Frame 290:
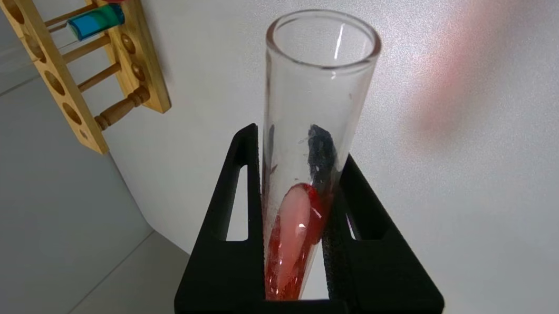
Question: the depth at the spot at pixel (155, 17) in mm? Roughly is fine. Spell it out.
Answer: Two hundred seventy-three millimetres.

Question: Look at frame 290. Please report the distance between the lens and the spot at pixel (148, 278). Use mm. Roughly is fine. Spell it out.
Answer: Seven hundred seventy-four millimetres.

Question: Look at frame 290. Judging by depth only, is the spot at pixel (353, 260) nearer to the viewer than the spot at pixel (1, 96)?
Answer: Yes.

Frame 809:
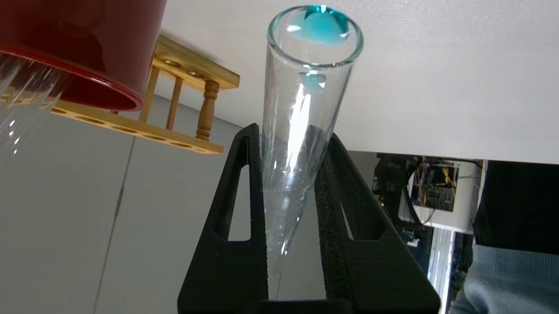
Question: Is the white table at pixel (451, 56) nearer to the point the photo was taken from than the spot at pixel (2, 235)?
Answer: Yes.

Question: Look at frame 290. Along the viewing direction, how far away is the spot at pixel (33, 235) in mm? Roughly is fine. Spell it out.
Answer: Five hundred five millimetres.

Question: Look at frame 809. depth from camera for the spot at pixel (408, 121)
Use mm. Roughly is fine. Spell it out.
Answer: Four hundred twenty-six millimetres.

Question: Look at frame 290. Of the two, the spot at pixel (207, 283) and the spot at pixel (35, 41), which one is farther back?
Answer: The spot at pixel (35, 41).

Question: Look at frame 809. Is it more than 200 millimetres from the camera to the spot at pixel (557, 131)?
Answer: Yes.

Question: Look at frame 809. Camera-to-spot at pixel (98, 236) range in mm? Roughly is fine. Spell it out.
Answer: Four hundred seventy-seven millimetres.

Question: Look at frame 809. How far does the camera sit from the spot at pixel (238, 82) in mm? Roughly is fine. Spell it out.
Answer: Three hundred sixty-seven millimetres.

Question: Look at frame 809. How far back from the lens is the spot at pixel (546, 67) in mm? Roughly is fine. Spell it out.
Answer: Two hundred thirty-seven millimetres.

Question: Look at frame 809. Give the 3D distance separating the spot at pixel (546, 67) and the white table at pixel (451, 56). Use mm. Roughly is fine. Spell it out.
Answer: Sixty millimetres.

